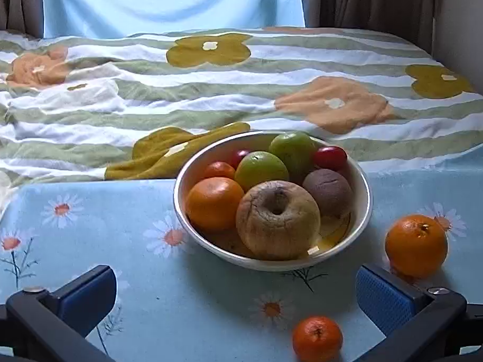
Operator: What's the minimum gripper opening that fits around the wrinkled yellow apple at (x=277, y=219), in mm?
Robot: 72
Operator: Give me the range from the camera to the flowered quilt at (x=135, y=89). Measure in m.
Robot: 1.028
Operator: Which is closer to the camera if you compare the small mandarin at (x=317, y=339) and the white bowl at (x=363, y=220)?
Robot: small mandarin
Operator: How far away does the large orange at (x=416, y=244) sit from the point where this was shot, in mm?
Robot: 317
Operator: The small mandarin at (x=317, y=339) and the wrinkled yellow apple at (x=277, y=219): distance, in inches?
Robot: 4.1
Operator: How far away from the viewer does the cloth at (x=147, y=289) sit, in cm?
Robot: 34.3
